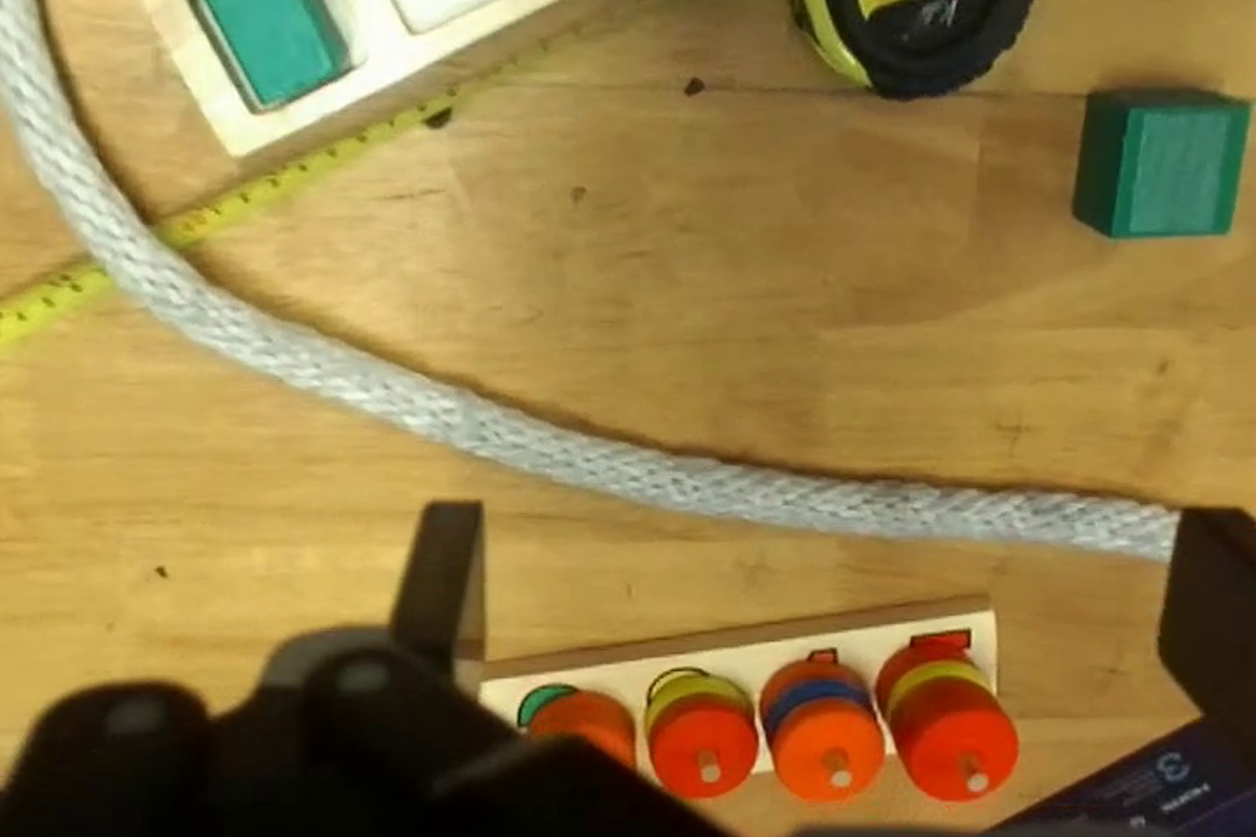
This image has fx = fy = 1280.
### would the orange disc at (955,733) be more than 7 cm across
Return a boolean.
False

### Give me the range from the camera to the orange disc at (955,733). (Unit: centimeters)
41.0 cm

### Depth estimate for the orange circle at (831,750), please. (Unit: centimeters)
41.9 cm

